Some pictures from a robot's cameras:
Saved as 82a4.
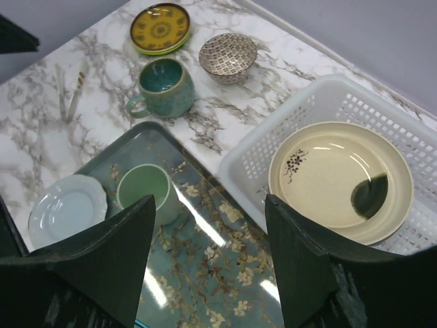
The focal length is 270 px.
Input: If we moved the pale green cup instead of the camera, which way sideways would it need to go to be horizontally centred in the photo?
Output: Right
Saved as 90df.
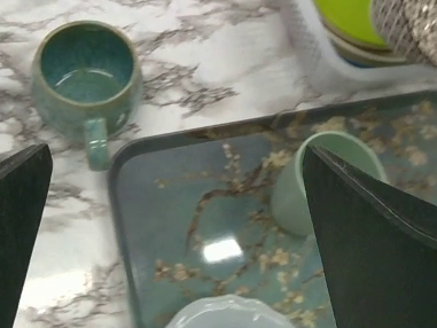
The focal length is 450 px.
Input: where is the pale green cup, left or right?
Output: Right
